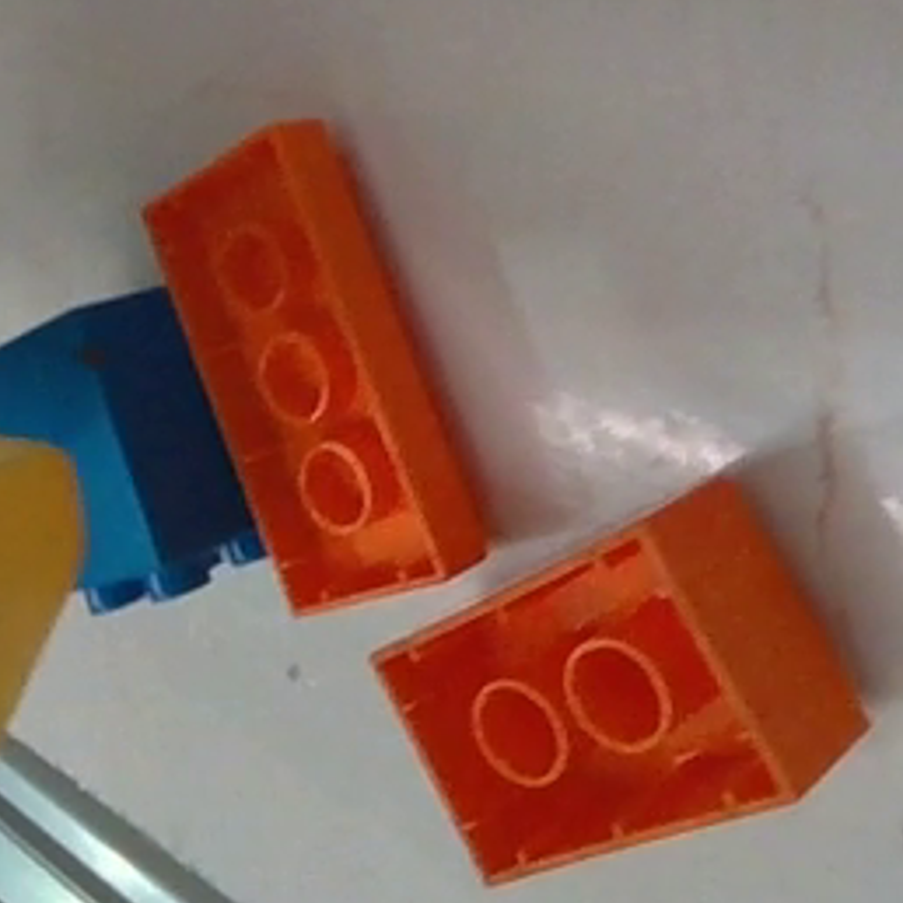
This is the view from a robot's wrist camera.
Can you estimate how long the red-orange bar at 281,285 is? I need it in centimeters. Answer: 6 cm
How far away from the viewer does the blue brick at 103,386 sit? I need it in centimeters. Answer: 19 cm
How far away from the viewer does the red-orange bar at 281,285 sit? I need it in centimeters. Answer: 19 cm
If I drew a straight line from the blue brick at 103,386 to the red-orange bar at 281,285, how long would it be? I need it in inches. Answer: 1 in
